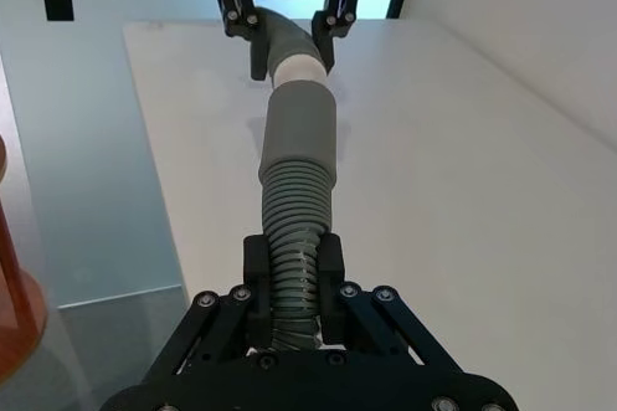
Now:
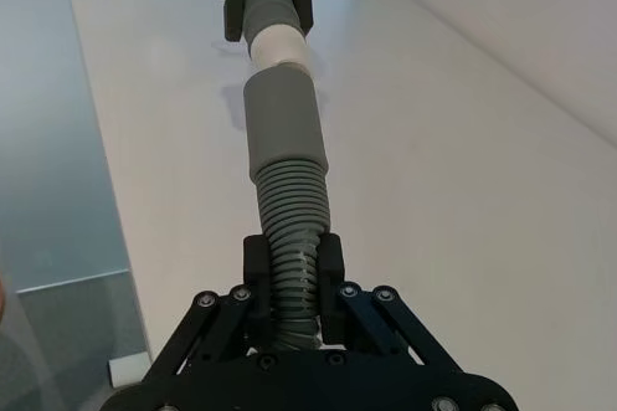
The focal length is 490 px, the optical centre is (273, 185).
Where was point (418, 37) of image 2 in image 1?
[452, 67]
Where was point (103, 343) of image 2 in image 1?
[140, 358]
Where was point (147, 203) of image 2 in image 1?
[197, 227]
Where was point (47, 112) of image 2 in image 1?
[94, 137]
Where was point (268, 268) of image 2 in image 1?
on the gripper
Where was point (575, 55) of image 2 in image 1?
[609, 84]
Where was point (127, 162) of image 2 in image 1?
[178, 189]
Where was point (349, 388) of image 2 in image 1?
on the gripper
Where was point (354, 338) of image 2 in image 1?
on the gripper
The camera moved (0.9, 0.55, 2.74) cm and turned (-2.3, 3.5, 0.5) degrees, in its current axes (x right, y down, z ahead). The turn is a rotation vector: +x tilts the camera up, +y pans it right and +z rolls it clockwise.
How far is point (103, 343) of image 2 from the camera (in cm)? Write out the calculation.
In image 1: (140, 358)
Lens distortion: small
With the camera's turn undone = (140, 358) rotated by (2.3, -3.5, -0.5) degrees = (111, 340)
Shift in x = 111 - 103 = 8 px, too small to triangulate
Estimated depth ≈ 116.0 cm
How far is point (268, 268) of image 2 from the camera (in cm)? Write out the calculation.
In image 1: it moves with the camera, so can't triangulate
Estimated depth ≈ 16.7 cm
